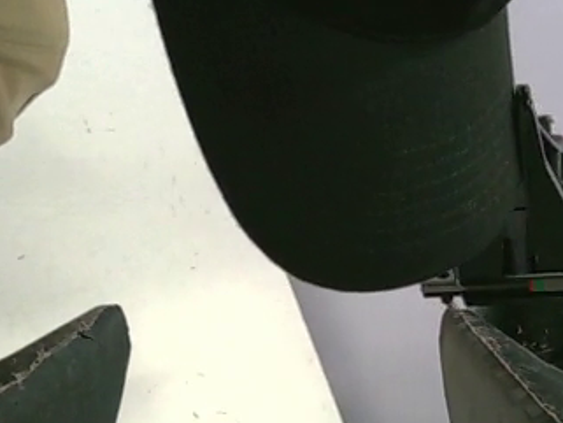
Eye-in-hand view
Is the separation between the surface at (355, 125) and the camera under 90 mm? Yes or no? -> No
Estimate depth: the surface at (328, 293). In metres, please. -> Maybe 0.964 m.
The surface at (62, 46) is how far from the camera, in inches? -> The camera is 15.2 in from the surface at (62, 46).
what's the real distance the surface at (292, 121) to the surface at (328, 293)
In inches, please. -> Approximately 31.5 in.
